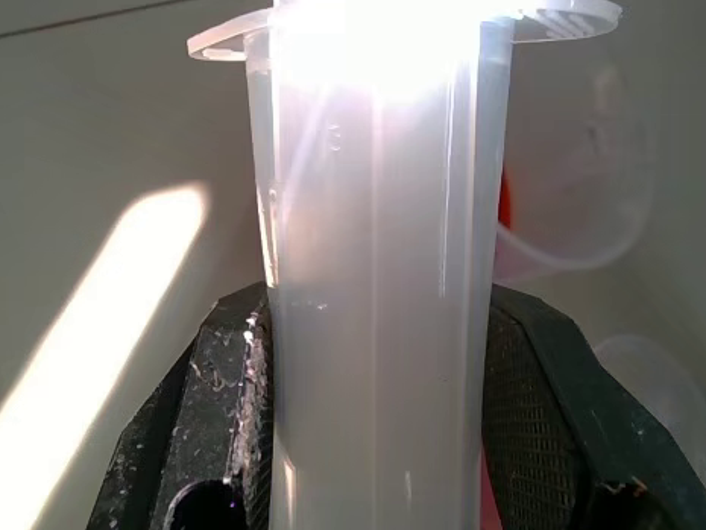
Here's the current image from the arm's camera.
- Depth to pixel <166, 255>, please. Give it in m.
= 0.229
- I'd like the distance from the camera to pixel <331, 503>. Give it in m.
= 0.093
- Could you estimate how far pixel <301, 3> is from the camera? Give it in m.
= 0.080
